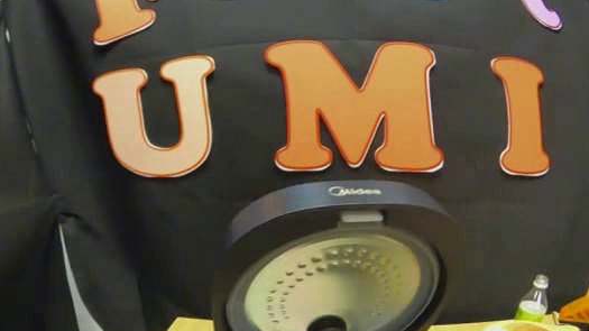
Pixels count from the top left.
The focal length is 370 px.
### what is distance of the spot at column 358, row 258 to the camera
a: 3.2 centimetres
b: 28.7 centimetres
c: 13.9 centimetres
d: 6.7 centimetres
b

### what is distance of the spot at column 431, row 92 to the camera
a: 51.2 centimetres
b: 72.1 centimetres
b

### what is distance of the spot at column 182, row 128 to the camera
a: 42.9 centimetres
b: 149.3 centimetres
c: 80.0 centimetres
c

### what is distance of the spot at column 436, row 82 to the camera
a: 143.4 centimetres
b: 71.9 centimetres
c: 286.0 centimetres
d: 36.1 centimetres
b

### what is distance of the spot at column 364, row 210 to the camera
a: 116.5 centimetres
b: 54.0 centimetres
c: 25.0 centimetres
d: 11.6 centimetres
c

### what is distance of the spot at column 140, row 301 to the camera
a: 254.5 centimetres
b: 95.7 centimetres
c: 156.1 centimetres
b

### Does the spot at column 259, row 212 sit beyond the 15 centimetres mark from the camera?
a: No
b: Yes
b

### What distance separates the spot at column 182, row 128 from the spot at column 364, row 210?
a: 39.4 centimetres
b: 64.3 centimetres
b

